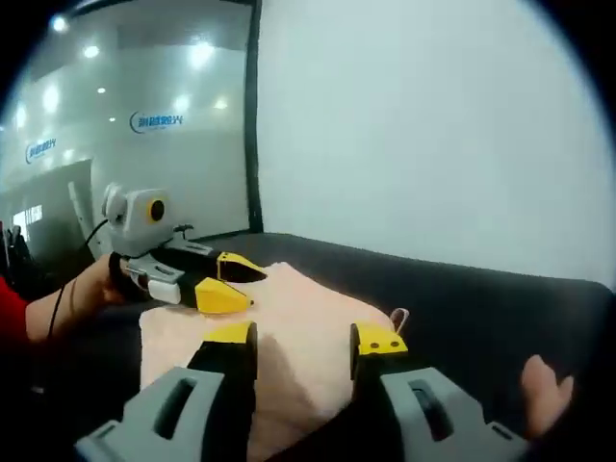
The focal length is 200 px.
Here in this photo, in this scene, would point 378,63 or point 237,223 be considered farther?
point 237,223

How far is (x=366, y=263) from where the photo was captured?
407 millimetres

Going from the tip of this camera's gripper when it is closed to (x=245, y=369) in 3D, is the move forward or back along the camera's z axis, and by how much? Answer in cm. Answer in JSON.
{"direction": "back", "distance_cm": 6.6}

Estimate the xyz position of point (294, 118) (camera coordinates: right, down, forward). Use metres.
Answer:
(-0.045, -0.394, 0.644)

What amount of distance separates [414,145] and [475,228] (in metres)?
0.216

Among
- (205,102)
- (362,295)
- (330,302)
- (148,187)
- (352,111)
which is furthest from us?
(205,102)

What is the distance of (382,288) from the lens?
0.947ft

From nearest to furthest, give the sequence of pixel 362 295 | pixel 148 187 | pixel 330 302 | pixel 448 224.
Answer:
pixel 330 302 < pixel 362 295 < pixel 448 224 < pixel 148 187

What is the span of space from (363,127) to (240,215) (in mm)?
660

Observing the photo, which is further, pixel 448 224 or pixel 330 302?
pixel 448 224

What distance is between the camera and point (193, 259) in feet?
0.670

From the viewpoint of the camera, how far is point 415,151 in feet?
1.213

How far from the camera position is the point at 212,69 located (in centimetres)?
67.2

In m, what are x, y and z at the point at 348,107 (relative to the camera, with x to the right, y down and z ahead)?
(0.114, -0.333, 0.471)

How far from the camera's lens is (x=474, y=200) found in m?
0.290

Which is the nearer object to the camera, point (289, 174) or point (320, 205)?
point (320, 205)

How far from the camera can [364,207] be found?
50.5cm

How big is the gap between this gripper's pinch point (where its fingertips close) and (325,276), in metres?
0.233

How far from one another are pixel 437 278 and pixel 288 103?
72.3 cm

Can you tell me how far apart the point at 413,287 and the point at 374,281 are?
0.217 feet

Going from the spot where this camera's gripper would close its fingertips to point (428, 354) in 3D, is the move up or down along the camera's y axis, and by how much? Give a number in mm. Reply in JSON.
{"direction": "down", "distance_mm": 59}

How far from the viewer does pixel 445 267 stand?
32.7cm

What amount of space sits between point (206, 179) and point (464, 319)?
3.015 feet

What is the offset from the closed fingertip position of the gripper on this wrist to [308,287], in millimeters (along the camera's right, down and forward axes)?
(-10, -2, 57)

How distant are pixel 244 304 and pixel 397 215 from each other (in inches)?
15.48

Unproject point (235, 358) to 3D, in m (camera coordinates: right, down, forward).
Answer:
(-0.029, 0.052, 0.067)

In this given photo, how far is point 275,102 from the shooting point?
0.705m
